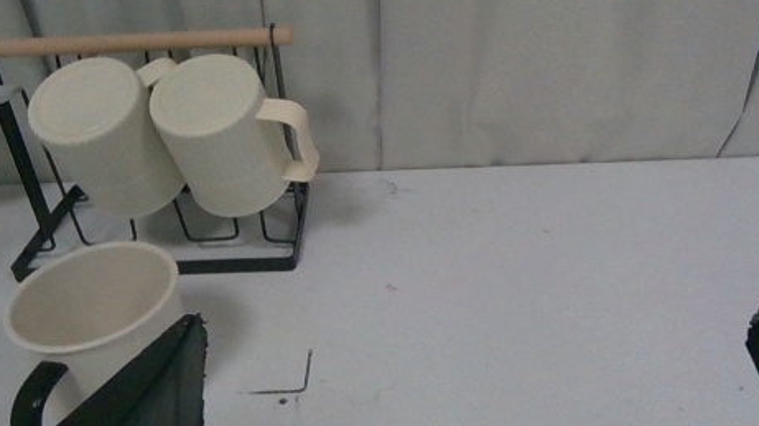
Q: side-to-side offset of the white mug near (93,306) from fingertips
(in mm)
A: left by 203mm
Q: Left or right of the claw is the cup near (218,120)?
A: left
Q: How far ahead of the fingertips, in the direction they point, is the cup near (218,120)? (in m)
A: 0.307m
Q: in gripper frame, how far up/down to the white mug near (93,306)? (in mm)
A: down by 212mm
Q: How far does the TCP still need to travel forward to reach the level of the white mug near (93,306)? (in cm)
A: 23.8cm
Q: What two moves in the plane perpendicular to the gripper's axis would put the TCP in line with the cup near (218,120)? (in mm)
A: left by 126mm and down by 115mm
